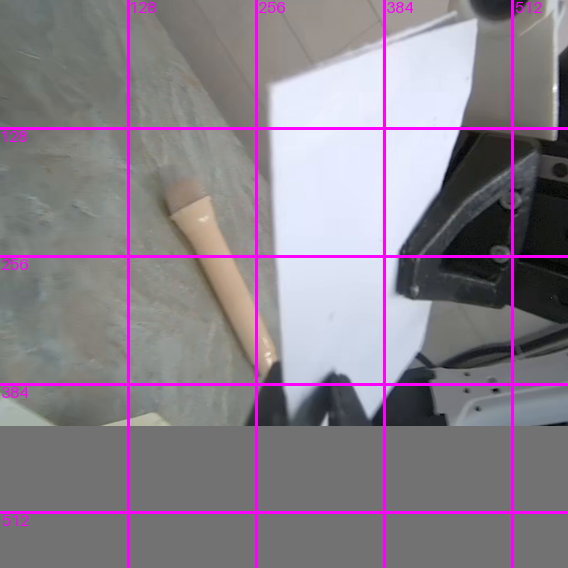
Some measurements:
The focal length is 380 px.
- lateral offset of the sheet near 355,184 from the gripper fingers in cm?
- 1.0 centimetres right
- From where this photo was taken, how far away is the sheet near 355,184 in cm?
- approx. 7.2 centimetres
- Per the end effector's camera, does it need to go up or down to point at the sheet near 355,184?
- up
